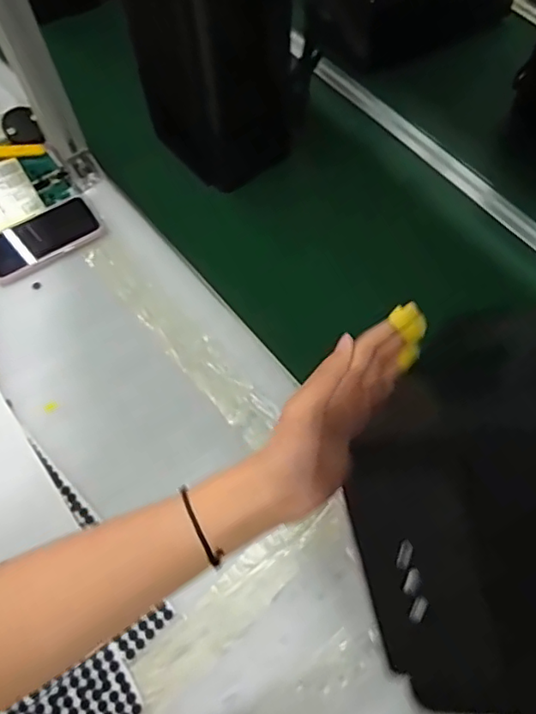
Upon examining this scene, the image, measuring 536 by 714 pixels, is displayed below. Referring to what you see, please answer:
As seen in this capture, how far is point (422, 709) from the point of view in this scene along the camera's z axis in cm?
37.2

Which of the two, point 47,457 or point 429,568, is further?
point 47,457

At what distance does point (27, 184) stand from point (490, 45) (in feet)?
2.835

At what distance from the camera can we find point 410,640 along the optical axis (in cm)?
36.2

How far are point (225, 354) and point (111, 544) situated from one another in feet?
1.171

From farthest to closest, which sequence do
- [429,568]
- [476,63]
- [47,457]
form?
1. [476,63]
2. [47,457]
3. [429,568]

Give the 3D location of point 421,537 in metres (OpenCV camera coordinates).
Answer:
(0.093, 0.107, 0.344)

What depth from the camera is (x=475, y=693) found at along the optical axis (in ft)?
1.167

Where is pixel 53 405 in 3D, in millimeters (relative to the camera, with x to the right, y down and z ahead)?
(-240, 53, 709)

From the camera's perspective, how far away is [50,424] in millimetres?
705

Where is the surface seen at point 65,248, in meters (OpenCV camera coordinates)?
(-0.261, -0.147, 0.797)

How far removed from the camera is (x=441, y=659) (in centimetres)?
36.0

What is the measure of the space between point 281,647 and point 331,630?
2.00 inches

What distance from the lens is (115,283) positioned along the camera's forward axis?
2.577 ft

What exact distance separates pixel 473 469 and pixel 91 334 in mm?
543

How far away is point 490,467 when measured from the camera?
0.338 m

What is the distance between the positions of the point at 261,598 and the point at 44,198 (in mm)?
611

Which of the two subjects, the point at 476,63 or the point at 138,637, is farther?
the point at 476,63

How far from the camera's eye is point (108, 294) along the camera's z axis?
2.553 feet

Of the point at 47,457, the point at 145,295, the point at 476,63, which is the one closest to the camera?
the point at 47,457

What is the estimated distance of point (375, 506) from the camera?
35.2 cm

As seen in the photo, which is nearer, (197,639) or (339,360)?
(339,360)

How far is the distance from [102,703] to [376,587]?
0.362m
